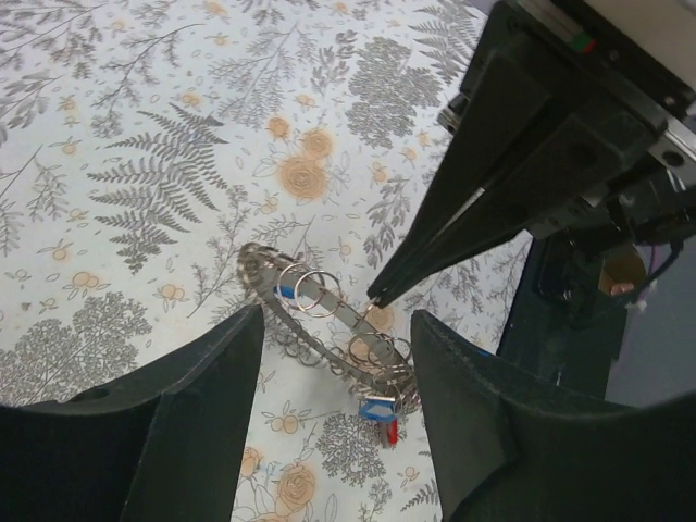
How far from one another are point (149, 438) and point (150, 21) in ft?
1.456

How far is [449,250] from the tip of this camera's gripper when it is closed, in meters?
0.055

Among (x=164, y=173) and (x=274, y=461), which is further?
(x=164, y=173)

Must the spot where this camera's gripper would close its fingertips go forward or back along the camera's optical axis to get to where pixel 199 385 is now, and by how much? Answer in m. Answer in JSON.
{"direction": "back", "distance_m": 0.065}

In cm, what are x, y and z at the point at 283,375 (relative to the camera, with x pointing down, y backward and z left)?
(8.5, -32.6, 4.3)

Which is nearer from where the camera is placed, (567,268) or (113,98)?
(113,98)

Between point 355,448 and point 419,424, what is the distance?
0.058m

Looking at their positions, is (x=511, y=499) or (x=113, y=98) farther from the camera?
(x=113, y=98)

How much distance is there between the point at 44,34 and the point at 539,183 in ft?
1.379

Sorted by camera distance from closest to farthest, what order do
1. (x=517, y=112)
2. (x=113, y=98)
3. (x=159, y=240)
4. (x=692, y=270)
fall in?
(x=517, y=112), (x=159, y=240), (x=113, y=98), (x=692, y=270)

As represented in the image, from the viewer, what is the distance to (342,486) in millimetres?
312

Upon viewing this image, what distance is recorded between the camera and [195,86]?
0.387m

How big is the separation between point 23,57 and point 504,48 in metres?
0.395

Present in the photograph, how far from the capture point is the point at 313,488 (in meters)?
0.306

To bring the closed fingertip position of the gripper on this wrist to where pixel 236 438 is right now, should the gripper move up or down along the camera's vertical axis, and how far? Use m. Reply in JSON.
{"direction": "down", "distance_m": 0.029}

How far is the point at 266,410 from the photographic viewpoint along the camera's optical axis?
31.4 cm

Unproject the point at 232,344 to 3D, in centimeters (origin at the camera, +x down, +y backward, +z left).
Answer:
(2.0, -10.8, 2.7)

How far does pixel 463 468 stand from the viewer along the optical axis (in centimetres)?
8.7

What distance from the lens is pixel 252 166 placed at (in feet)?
1.239

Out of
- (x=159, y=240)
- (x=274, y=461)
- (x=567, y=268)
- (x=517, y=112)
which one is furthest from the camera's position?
(x=567, y=268)

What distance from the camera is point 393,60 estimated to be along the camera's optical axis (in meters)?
0.477

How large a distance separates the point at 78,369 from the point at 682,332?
23.54 inches

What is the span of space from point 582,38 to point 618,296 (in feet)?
1.408

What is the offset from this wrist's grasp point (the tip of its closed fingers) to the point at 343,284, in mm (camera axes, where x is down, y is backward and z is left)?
(-1, -217, -4)

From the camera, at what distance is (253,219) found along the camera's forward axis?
361mm

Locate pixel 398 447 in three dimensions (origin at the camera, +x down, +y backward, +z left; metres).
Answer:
(0.144, -0.335, -0.047)

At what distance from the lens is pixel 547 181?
0.445 feet
